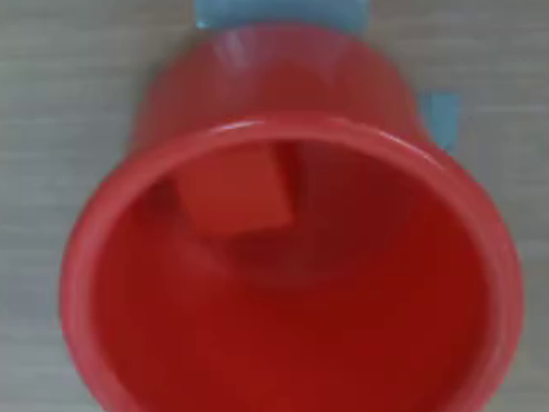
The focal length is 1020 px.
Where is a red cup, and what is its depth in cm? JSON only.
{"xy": [293, 283], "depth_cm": 28.3}
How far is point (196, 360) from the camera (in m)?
0.252
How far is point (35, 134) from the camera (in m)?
0.281
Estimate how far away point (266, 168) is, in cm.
24.3
